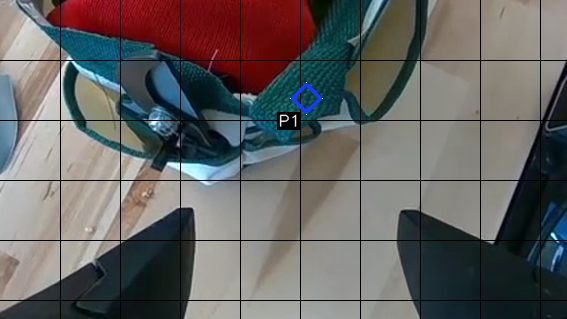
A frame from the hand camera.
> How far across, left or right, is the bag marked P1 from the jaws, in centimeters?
0.6 centimeters to the right
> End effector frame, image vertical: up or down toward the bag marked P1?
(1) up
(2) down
1
